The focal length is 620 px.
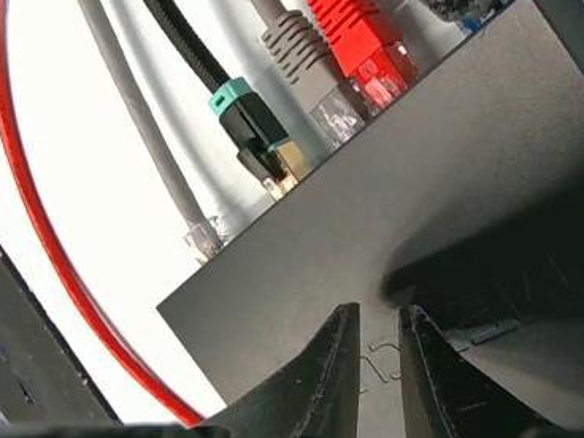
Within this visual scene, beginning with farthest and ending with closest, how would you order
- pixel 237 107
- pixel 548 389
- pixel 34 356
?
pixel 34 356 → pixel 237 107 → pixel 548 389

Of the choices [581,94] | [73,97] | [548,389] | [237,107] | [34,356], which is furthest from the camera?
[34,356]

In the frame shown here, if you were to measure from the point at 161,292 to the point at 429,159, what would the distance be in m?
0.160

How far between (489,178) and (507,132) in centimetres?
1.1

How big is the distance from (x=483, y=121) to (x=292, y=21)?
0.186 ft

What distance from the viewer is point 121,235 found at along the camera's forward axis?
0.861ft

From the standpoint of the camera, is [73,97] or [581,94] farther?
[73,97]

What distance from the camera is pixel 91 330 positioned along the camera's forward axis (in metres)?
0.296

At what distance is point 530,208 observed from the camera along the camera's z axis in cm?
11.9

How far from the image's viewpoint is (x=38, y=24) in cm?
24.1

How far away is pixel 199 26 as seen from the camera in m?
0.192

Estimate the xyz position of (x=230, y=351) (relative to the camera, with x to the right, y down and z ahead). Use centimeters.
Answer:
(-1.9, 4.2, 20.1)

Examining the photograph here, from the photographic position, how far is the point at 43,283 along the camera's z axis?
32.2cm

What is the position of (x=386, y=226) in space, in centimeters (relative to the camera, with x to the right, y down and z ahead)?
(2.2, 0.2, 14.4)

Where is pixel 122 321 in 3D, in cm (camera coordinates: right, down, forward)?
(-7.4, 4.6, 28.8)

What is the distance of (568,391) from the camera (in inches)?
5.06

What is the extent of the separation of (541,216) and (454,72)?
33 mm

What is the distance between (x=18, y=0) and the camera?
0.243 metres

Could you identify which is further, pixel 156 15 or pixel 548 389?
pixel 156 15

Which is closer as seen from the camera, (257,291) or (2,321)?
(257,291)

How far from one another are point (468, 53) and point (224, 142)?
0.104m

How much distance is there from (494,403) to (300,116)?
4.52 inches

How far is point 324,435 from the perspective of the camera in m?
0.073
